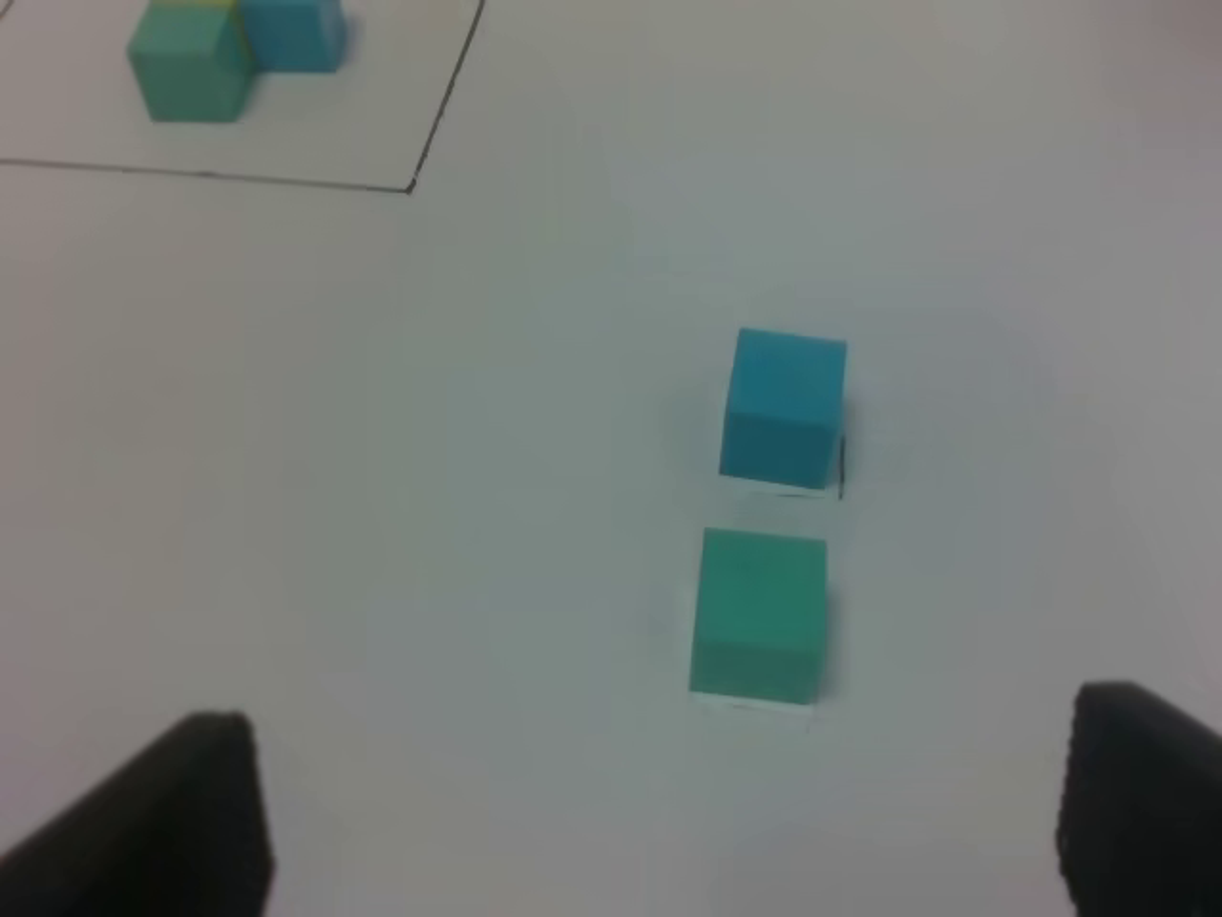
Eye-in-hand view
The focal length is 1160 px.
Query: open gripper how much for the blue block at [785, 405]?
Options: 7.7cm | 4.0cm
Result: 4.0cm
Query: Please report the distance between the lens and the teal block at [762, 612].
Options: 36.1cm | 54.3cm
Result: 36.1cm
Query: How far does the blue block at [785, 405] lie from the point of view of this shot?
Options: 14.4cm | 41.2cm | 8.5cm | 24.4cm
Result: 41.2cm
